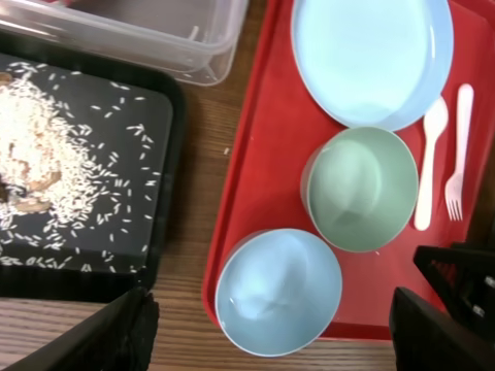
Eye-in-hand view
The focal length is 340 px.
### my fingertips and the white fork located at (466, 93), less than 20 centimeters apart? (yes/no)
no

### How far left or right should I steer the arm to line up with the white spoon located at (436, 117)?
right by 18.2 centimeters

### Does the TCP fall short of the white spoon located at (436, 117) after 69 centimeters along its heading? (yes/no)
no

